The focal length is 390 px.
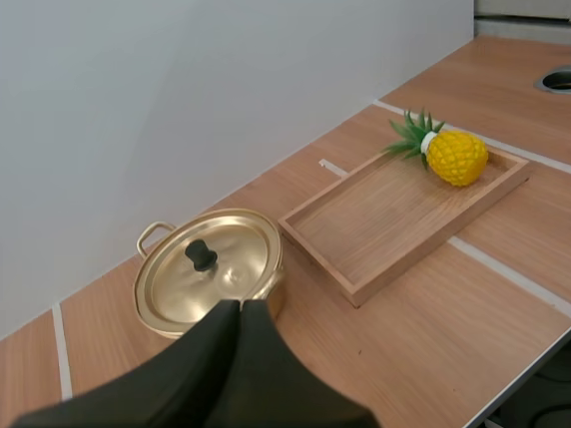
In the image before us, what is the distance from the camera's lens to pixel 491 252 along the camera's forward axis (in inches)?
15.70

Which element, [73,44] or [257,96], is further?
[257,96]

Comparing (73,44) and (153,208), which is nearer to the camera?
(73,44)

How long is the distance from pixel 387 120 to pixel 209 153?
295 mm

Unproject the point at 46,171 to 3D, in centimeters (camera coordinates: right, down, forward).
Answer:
(-29.3, -5.3, 47.1)

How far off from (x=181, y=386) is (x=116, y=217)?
532mm

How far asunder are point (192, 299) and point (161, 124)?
256 millimetres

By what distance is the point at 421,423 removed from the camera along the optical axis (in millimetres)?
305

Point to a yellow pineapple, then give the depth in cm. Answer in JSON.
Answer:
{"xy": [456, 156], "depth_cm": 43.6}

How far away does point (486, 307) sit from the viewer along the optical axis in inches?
14.09

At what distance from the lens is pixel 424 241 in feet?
1.34

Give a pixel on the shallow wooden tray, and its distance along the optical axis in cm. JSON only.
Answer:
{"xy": [387, 223], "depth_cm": 46.3}

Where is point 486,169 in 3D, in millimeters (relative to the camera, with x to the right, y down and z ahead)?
(247, -55, 475)

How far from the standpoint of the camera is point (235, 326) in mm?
104

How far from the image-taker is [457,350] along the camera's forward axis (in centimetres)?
33.8

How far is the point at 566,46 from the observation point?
63.1cm

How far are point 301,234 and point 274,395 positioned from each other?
0.43 m

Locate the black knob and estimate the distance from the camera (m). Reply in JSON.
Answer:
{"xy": [200, 253], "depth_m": 0.393}

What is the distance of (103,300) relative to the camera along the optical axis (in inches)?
21.17
